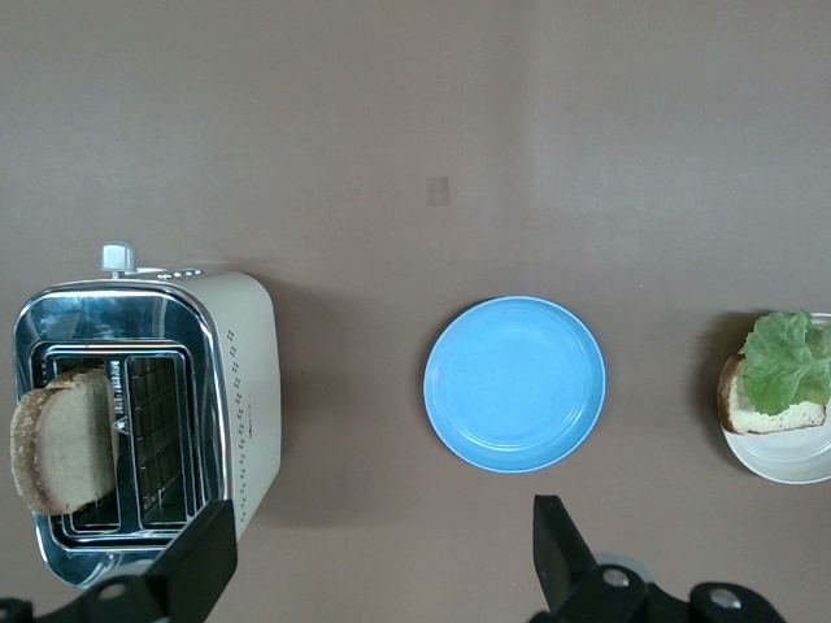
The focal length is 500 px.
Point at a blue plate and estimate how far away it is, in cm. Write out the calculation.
Pixel: (514, 377)
Opposite edges: (425, 384), (604, 384)
Size in the image = 604 - 425 = 179 px
Actual size ≈ 19.7 cm
Distance = focal length · actual size / size in the image = 500 · 19.7 / 179 = 55.0 cm
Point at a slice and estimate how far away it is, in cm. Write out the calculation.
Pixel: (61, 431)
Opposite edges: (59, 376), (66, 512)
Size in the image = √((66 - 59)² + (512 - 376)²) = 136 px
Actual size ≈ 9.8 cm
Distance = focal length · actual size / size in the image = 500 · 9.8 / 136 = 36.0 cm
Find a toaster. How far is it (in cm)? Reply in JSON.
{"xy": [183, 340], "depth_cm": 36.7}
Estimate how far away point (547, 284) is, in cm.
55.2
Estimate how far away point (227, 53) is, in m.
0.51
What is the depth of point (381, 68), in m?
0.51
